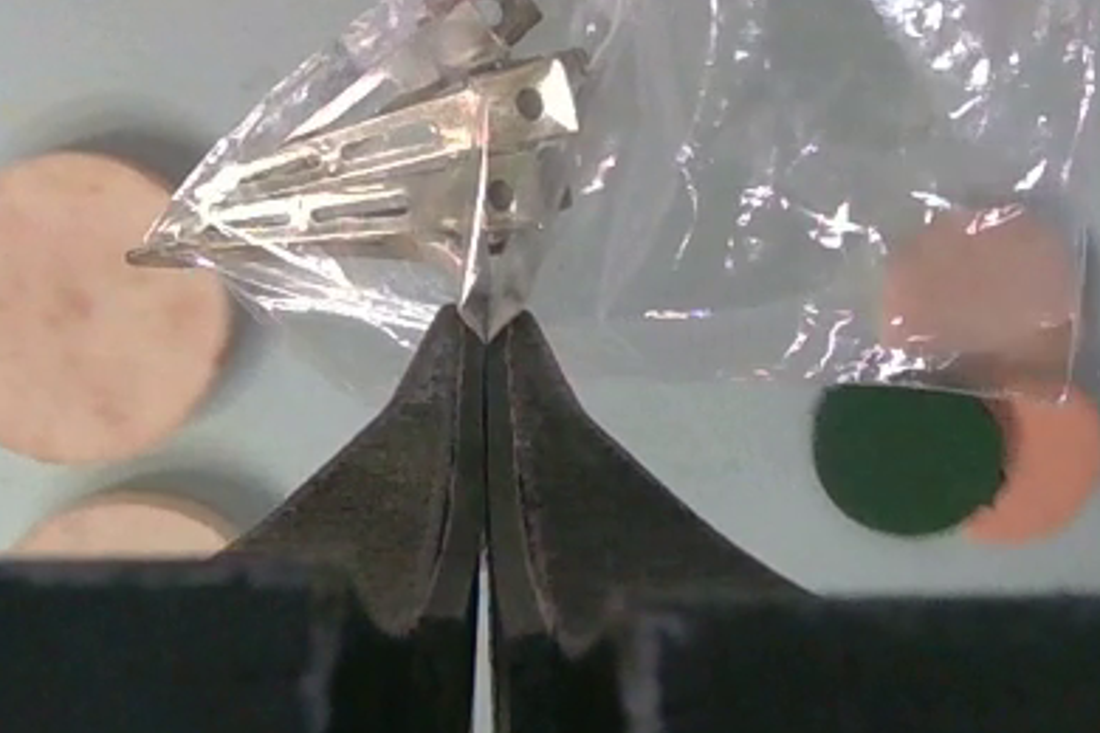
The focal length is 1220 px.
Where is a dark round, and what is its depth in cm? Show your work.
Position in the image: (906, 444)
Endpoints: (816, 462), (1002, 462)
Span in the image = 1002 - 816 = 186 px
Actual span ~ 5.0 cm
Distance from the camera = focal length * actual span / span in the image = 1220 * 5.0 / 186 = 32.8 cm
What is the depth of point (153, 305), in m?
0.343
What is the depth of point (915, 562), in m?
0.357
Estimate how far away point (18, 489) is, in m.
0.360
